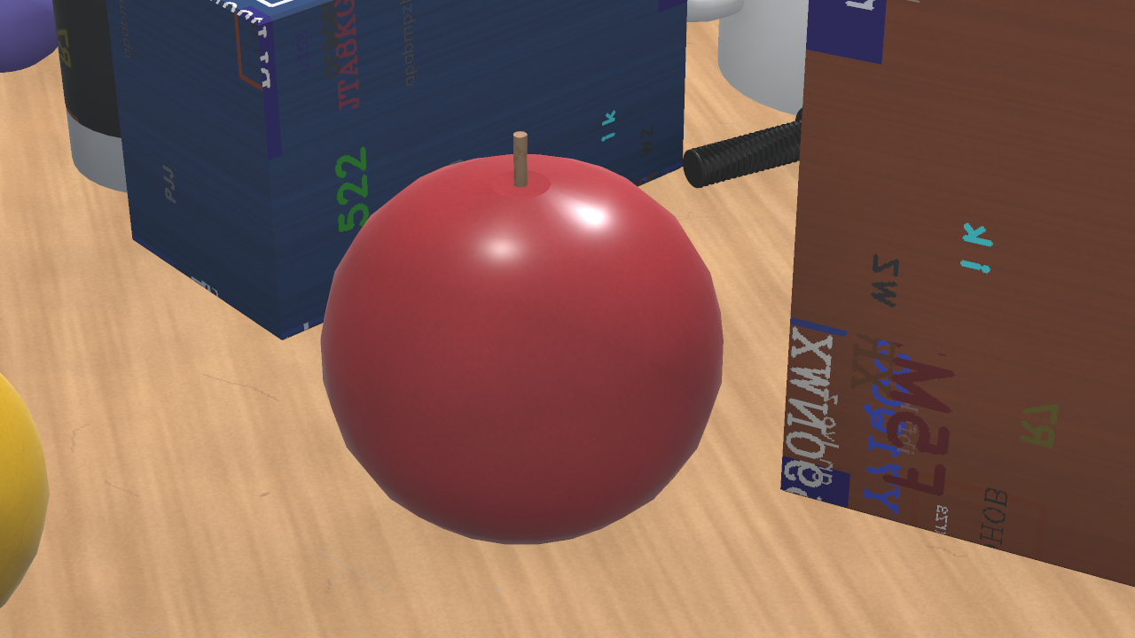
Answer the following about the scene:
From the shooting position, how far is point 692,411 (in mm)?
434

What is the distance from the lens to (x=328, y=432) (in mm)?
489

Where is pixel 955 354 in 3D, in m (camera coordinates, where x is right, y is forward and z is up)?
(0.072, 0.437, -0.006)

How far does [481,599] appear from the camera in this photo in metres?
0.442

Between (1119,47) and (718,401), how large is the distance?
13.6cm

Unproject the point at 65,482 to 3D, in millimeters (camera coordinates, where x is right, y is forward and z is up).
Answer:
(-101, 474, -33)

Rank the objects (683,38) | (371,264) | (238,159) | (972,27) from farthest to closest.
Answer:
(683,38) → (238,159) → (371,264) → (972,27)

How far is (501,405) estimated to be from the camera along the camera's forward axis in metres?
0.415

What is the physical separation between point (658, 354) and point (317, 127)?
0.114 metres

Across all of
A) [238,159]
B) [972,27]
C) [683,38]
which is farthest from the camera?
[683,38]

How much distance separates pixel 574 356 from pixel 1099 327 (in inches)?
3.69

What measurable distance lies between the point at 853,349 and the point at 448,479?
0.269 ft

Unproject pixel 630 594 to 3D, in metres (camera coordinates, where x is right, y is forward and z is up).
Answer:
(0.012, 0.443, -0.052)

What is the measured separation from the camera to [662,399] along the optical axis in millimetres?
425

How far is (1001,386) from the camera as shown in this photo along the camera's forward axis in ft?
1.430

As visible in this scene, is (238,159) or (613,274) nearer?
(613,274)

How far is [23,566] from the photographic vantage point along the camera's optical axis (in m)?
0.419

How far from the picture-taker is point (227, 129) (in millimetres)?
503

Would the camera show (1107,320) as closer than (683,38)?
Yes

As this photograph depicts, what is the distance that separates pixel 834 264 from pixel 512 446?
0.071 meters

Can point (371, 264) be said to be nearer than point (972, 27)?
No

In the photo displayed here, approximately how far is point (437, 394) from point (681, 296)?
0.159 ft

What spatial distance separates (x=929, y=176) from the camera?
421 millimetres
